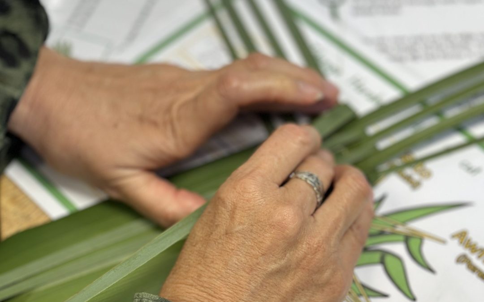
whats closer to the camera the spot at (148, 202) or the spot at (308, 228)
the spot at (308, 228)
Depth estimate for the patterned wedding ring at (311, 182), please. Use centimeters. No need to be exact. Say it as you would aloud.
thirty-seven centimetres
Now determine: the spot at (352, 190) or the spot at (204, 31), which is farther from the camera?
the spot at (204, 31)
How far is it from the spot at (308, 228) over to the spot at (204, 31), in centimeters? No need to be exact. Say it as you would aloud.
twenty-two centimetres
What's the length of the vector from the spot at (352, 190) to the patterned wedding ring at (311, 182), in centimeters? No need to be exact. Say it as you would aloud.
two centimetres
